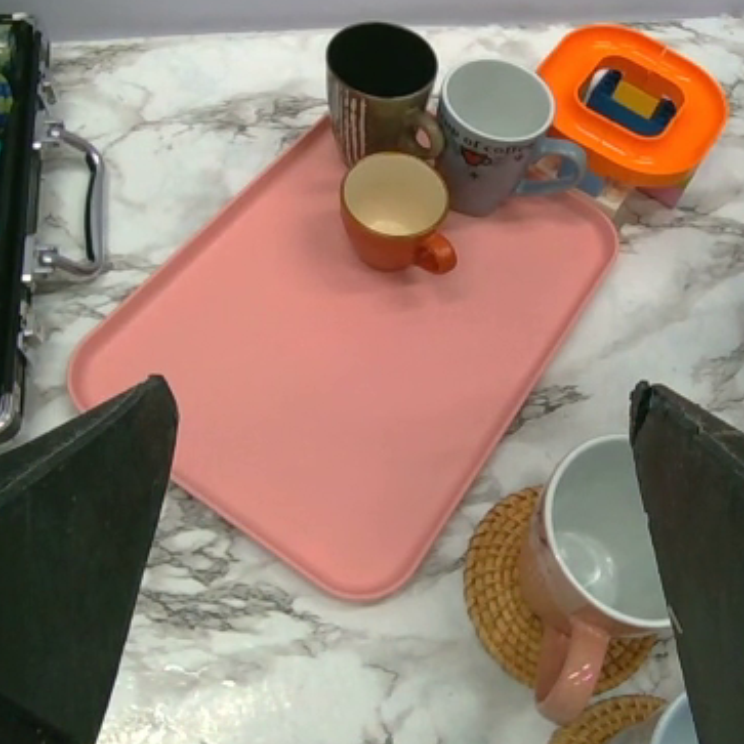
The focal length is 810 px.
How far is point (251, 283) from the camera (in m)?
0.49
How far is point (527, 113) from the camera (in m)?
0.49
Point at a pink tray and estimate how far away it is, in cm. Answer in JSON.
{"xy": [351, 392], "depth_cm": 46.2}
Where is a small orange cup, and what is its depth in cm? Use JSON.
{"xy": [392, 193], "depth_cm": 47.3}
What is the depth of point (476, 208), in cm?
52.9
